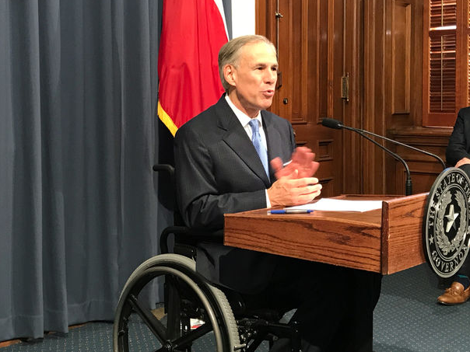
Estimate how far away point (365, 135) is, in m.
2.365
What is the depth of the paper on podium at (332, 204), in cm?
199.9
